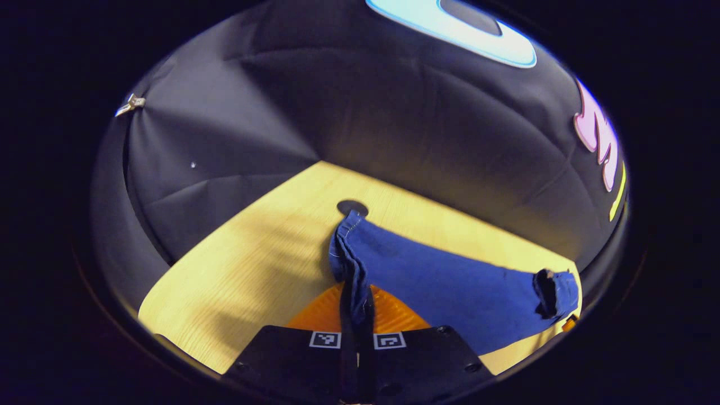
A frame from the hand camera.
What's the z-distance of the bunched cuffs located at column 346, row 253 from the camera, in centimeters?

19.7 centimeters

Tell me which of pixel column 431, row 142 and pixel column 375, row 75 is more distant from the lens.

Pixel column 431, row 142

What distance separates pixel column 346, row 198 from the camera, in centimeters?

31.3 centimeters

How far does the camera sit from pixel column 301, row 176, in centimeters?

34.5 centimeters

is pixel column 290, row 275 closer than 30 centimeters to the camera
True or false?

True

In this image, is pixel column 379, row 100 over 40 centimeters away from the camera? True or false?

False

